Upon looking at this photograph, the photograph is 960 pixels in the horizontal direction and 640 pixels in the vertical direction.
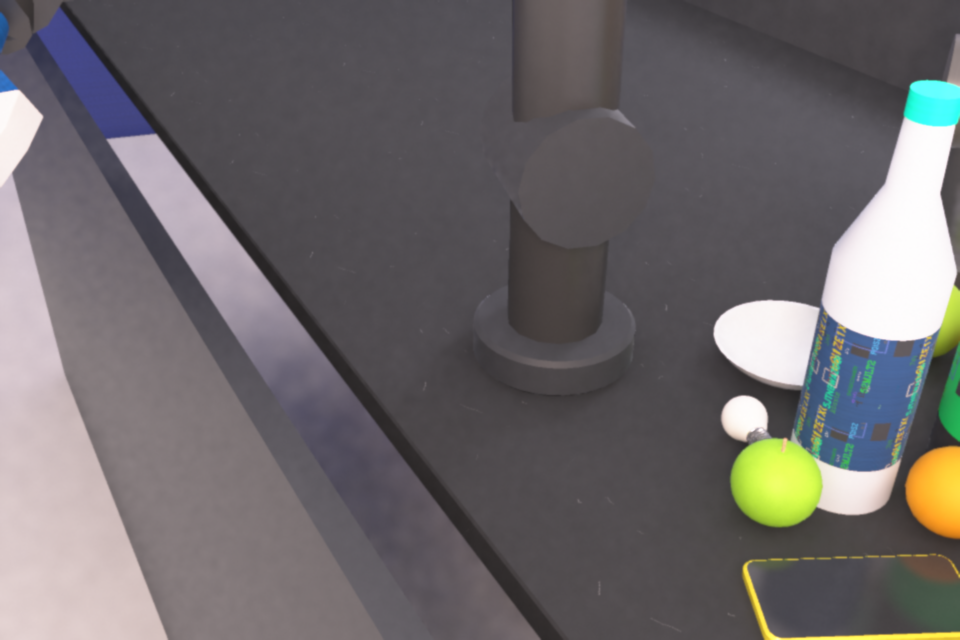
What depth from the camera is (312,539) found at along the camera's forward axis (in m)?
0.55

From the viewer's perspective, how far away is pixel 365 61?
1527mm

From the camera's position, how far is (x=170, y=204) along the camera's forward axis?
9.624 ft

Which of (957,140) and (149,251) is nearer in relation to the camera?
(149,251)

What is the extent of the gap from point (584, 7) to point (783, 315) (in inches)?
14.39

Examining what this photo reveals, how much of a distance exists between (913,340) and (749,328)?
26.5 cm

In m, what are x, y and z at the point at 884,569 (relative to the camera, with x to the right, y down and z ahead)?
(0.266, 0.164, 0.684)

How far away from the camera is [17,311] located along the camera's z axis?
96.94 inches

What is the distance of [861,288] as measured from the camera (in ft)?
2.13

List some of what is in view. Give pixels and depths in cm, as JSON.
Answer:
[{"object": "bowl", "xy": [769, 340], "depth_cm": 91.6}, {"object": "bulb", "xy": [745, 420], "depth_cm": 78.4}]

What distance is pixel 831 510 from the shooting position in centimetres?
74.1

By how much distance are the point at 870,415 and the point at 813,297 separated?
1.020ft

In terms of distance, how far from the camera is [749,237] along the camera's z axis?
3.553 ft

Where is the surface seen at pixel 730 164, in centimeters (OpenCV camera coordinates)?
(29.8, -18.5, 123.4)

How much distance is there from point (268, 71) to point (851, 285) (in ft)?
3.44

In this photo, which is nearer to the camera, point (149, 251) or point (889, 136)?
point (149, 251)

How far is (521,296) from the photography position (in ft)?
2.77

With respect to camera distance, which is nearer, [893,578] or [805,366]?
[893,578]
